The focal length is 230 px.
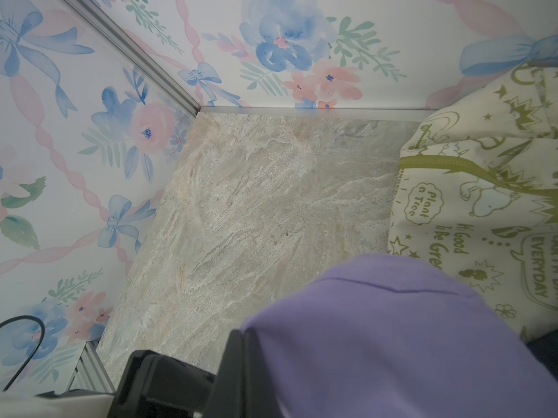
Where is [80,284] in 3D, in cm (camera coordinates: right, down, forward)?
(-52.4, 18.7, 54.6)

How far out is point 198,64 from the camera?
20.23 inches

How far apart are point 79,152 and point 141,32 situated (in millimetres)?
292

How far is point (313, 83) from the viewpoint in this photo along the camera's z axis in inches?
17.62

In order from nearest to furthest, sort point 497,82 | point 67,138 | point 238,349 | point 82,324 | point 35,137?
point 238,349 < point 497,82 < point 35,137 < point 67,138 < point 82,324

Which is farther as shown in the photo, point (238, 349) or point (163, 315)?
point (163, 315)

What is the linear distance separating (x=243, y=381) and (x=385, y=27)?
0.39 m

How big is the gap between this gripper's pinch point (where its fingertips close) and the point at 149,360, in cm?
8.2

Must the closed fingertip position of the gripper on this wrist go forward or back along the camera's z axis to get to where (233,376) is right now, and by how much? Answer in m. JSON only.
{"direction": "back", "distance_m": 0.025}

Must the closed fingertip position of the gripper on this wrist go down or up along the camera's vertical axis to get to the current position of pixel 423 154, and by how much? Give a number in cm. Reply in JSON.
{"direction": "up", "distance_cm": 11.4}

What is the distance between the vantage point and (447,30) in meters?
0.30

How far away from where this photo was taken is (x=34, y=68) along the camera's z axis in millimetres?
395

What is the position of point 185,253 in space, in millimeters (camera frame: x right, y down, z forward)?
(-227, 100, 531)

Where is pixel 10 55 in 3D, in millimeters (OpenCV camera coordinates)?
(-503, -273, 365)

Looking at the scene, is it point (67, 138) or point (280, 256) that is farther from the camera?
point (67, 138)

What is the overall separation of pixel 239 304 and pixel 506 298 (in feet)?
1.15

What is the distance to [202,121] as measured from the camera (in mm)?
651

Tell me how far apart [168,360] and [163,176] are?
656mm

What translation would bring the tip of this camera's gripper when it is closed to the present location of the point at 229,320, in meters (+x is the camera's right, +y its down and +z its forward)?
(-0.080, 0.147, 0.339)

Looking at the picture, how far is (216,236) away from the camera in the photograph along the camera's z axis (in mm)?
506

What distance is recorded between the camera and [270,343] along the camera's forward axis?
9.7cm

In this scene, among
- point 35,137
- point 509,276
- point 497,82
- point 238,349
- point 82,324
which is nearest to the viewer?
point 238,349

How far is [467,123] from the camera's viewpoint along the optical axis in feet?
1.08

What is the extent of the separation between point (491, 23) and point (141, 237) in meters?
0.80

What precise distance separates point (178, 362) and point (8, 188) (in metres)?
0.56

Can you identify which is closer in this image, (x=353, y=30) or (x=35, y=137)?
(x=353, y=30)

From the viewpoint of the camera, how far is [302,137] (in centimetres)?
48.2
